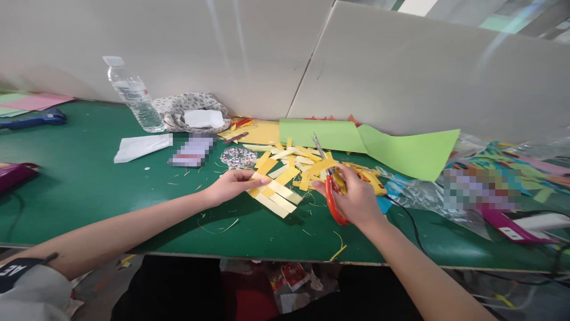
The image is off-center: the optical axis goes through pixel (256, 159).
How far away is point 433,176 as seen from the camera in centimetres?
40.4

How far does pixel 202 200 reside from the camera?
0.22 meters

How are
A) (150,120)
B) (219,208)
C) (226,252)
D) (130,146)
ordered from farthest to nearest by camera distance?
(150,120)
(130,146)
(219,208)
(226,252)

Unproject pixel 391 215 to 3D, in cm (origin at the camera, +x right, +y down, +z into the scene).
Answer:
(30.3, 16.6, 31.3)

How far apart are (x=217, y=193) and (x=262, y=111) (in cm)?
51.7

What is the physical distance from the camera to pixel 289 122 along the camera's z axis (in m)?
0.57

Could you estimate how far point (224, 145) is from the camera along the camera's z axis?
42.5cm

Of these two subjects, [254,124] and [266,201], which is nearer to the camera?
[266,201]

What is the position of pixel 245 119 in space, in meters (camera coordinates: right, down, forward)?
(-0.047, -0.211, 0.571)

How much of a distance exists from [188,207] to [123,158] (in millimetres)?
276

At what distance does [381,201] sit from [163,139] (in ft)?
2.05

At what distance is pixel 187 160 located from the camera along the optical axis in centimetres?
35.0

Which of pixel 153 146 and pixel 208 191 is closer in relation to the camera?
pixel 208 191

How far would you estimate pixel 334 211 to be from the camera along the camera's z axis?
197 mm

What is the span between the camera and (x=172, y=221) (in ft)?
0.70

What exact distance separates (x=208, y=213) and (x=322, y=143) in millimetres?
446

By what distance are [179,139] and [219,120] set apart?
15.5 cm

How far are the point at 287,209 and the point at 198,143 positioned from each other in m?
0.34

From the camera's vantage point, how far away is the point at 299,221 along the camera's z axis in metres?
0.27

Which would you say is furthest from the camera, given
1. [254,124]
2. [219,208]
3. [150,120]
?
[254,124]

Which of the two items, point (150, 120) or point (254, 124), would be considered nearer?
point (150, 120)

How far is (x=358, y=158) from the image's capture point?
0.46 meters

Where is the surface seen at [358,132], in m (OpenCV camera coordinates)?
(0.394, -0.137, 0.538)
